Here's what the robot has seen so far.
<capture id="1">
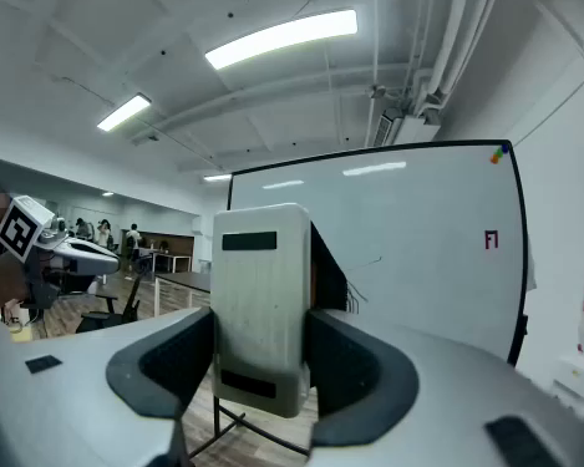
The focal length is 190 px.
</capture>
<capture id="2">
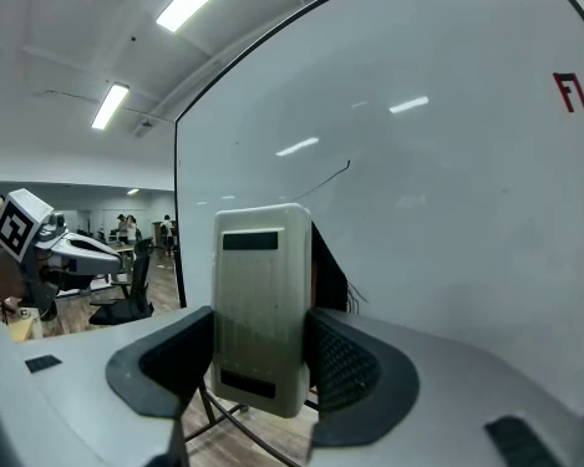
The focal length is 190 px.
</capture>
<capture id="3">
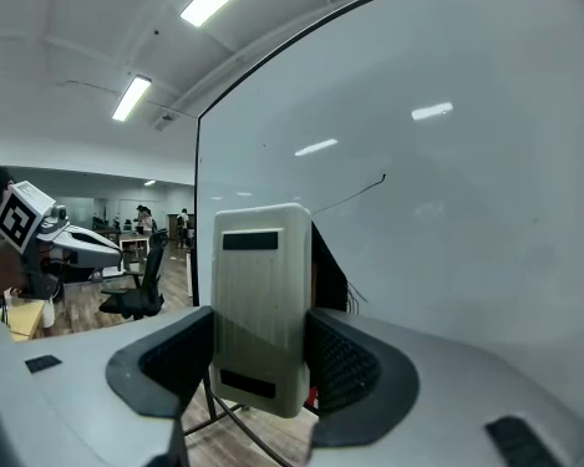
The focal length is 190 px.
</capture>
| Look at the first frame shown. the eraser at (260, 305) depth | 0.3 feet. |
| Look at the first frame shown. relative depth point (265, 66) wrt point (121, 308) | -1.3 feet. |
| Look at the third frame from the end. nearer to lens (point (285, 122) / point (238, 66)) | Point (238, 66). |
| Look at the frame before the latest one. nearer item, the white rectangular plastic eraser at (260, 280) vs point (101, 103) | The white rectangular plastic eraser at (260, 280). |
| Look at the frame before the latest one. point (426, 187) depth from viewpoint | 0.8 feet. |
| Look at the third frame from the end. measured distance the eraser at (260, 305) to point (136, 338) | 0.2 feet. |
